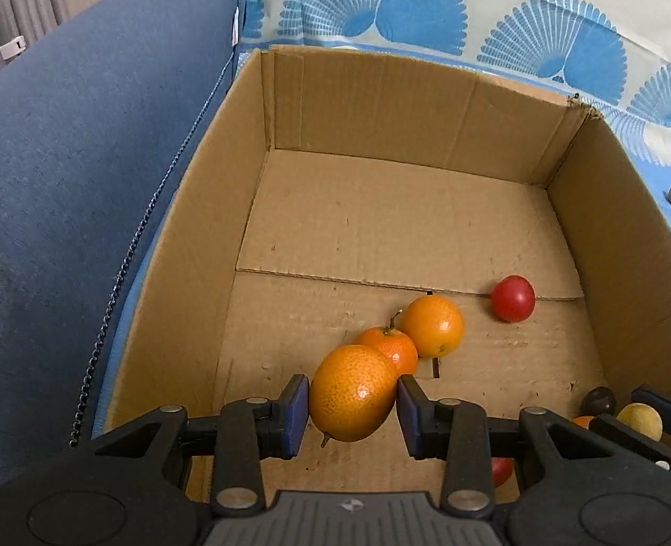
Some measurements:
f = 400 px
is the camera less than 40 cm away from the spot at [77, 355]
Yes.
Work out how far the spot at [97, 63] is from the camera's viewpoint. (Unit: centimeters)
22.9 cm.
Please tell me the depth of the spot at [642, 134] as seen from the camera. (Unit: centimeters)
46.7 cm.
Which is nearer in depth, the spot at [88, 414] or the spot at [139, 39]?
The spot at [88, 414].
